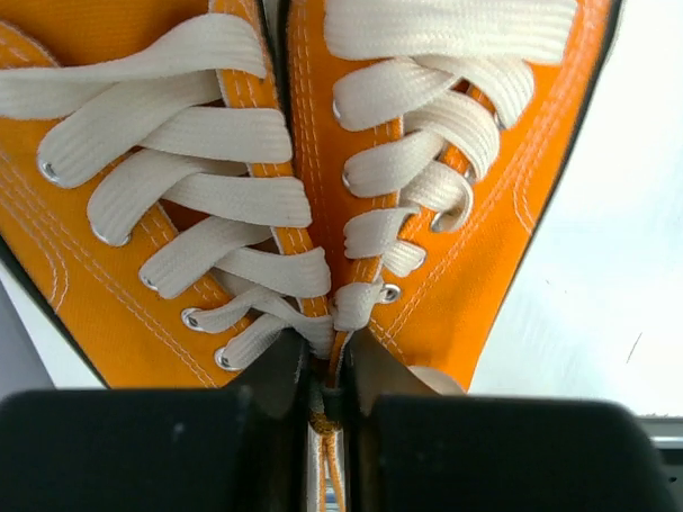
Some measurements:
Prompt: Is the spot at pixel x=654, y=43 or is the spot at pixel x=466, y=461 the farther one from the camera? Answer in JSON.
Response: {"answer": "spot at pixel x=654, y=43"}

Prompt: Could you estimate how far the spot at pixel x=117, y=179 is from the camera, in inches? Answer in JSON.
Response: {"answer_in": 3.8}

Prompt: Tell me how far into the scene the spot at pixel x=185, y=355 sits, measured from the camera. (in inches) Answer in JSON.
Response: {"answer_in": 4.8}

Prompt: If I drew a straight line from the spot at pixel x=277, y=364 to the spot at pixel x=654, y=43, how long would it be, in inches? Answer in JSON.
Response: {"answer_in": 5.9}

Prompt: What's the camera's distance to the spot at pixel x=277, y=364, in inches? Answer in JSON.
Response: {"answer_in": 3.6}

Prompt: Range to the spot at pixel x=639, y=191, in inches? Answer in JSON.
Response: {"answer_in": 6.5}

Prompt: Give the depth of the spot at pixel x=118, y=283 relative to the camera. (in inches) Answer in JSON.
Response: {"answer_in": 4.3}

